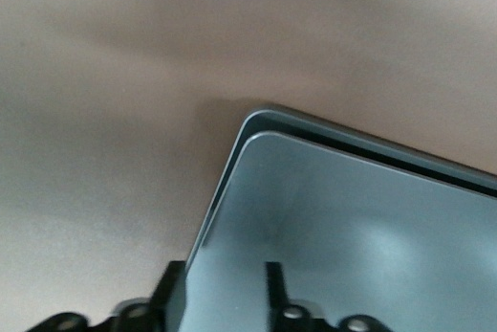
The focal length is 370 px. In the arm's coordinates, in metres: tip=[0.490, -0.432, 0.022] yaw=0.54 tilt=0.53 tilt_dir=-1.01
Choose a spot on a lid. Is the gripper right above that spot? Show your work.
Lid: at (350, 225)
Going straight down, the gripper lands at: (225, 240)
Gap right in the image ≈ 0.061 m
Gap up in the image ≈ 0.009 m
Image right, in the arm's axes = (cos(yaw), sin(yaw)) = (cos(0.54), sin(0.54)) = (0.858, 0.514)
Image up, in the arm's axes = (-sin(yaw), cos(yaw)) = (-0.514, 0.858)
Move = gap right * image right + gap up * image up = 0.061 * (0.858, 0.514) + 0.009 * (-0.514, 0.858) = (0.048, 0.039) m
Goal = tip + move = (0.490, -0.432) + (0.048, 0.039) = (0.538, -0.393) m
Distance to move = sqrt(0.048^2 + 0.039^2) = 0.062 m
Lined up (within 0.02 m)? 0.062 >= 0.02, so no
